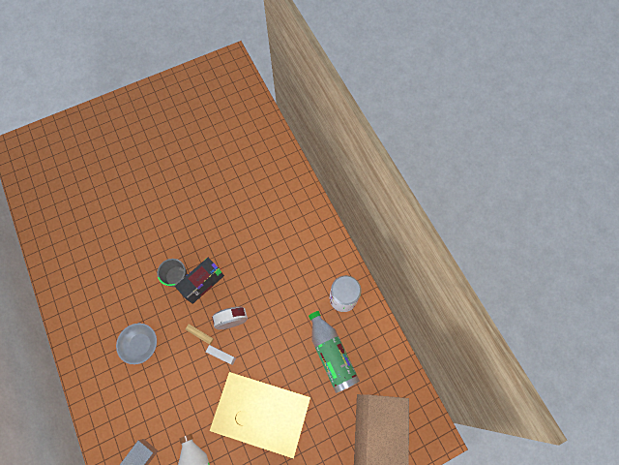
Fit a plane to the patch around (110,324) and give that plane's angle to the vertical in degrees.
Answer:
90
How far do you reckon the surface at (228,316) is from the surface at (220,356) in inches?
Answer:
4.2
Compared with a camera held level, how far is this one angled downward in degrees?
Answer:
71
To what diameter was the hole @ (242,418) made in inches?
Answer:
1.3
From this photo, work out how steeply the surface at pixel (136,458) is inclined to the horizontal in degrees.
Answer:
0
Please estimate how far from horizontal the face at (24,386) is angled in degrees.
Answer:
90
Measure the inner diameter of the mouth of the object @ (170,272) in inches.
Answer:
2.6
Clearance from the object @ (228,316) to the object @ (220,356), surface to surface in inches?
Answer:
1.6
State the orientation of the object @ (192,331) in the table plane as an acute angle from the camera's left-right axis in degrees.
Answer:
30
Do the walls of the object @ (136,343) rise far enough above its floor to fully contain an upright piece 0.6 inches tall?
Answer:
yes
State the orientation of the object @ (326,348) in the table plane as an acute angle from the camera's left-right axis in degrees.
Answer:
65
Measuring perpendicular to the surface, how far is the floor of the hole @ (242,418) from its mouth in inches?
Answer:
0.5
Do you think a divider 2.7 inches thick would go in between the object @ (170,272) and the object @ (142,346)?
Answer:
yes
